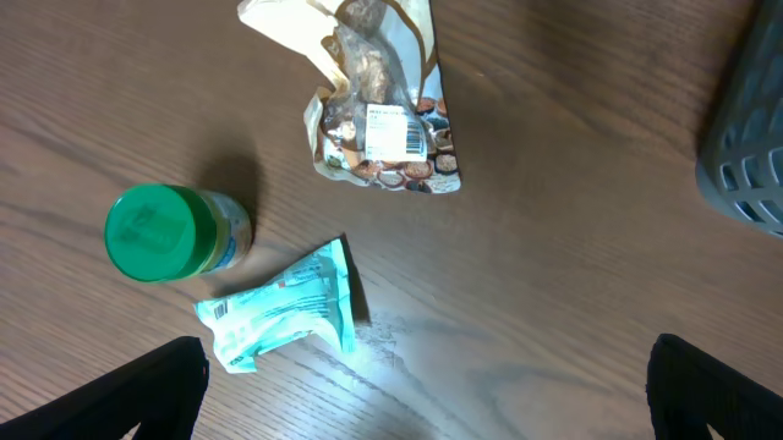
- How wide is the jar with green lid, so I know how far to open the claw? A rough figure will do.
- 6 cm.
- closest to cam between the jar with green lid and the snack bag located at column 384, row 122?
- The jar with green lid.
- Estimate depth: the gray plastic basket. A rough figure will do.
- 24 cm.
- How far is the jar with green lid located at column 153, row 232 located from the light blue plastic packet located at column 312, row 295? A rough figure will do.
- 11 cm.
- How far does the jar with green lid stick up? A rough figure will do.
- 9 cm.
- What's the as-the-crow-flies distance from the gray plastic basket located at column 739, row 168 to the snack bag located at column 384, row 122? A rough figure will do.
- 23 cm.
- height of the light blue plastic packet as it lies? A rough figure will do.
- 5 cm.
